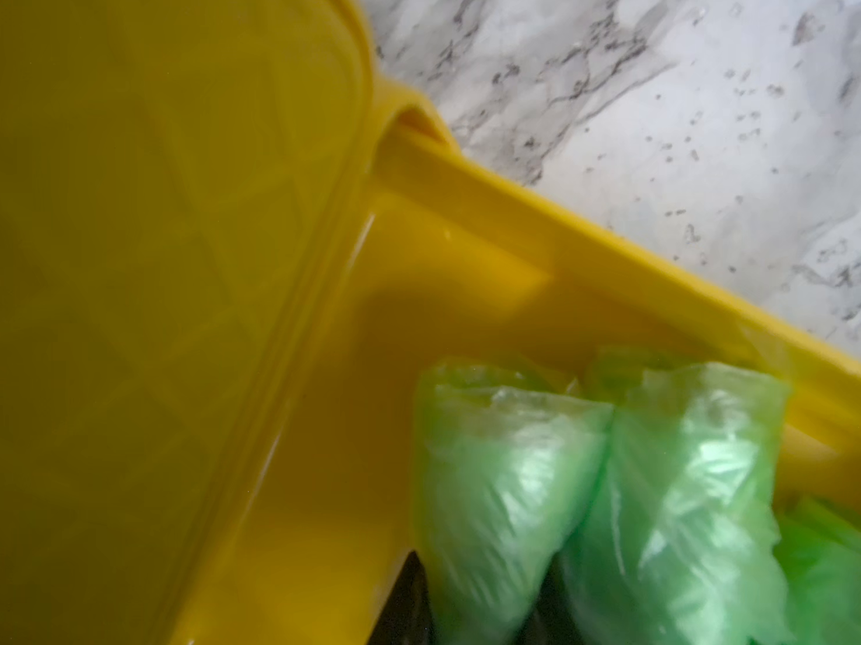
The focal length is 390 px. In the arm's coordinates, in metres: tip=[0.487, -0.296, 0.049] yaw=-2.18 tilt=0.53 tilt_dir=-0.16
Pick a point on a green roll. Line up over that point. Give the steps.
Green roll: at (483, 502)
Where the gripper would land: (467, 565)
Error right in the picture: about 0.008 m
Error up in the picture: about 0.023 m
Picture right, in the arm's axes = (cos(yaw), sin(yaw)) = (cos(-2.18), sin(-2.18)) = (-0.572, -0.820)
Picture up, in the arm's axes = (-sin(yaw), cos(yaw)) = (0.820, -0.572)
Move = error right * picture right + error up * picture up = 0.008 * (-0.572, -0.820) + 0.023 * (0.820, -0.572) = (0.014, -0.020) m
Goal = tip + move = (0.487, -0.296) + (0.014, -0.020) = (0.501, -0.316) m
Length of the move = sqrt(0.014^2 + (-0.020)^2) = 0.024 m
Lined up before the move (within 0.02 m)? 0.024 >= 0.02, so no
